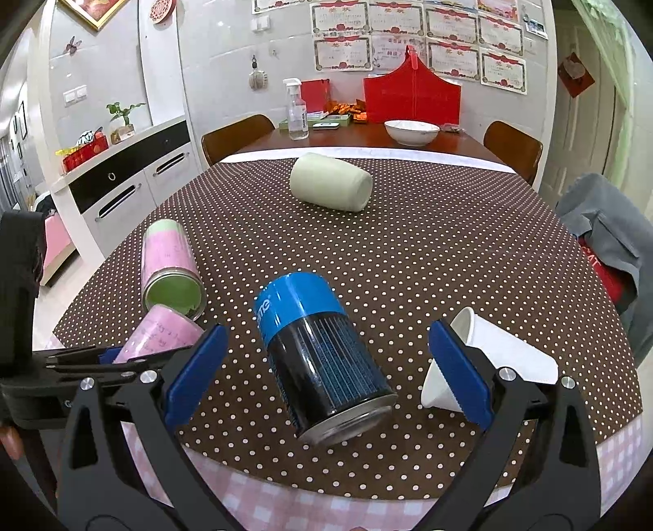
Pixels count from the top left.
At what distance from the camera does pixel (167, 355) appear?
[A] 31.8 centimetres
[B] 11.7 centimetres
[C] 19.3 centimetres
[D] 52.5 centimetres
B
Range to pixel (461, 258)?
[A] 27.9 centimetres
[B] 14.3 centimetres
A
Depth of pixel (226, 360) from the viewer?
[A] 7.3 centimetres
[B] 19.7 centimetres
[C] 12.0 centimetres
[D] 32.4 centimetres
B
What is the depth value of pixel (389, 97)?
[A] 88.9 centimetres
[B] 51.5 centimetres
A
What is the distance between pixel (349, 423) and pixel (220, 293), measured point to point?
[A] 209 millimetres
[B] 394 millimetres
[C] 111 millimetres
A
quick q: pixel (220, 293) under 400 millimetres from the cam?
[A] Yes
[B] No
A
